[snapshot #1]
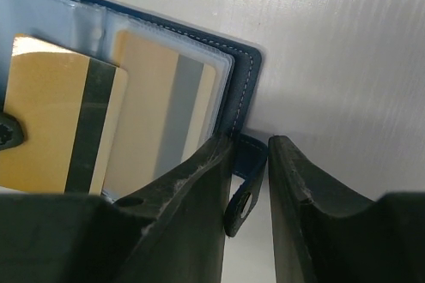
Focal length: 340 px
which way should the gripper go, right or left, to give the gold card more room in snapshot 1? Right
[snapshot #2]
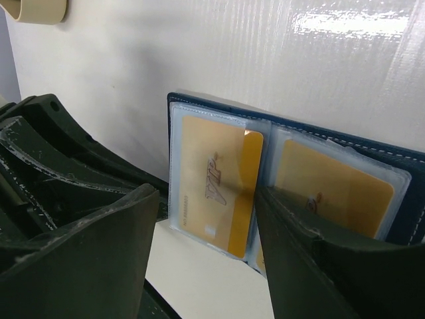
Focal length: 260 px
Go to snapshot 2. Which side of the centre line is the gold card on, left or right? Right
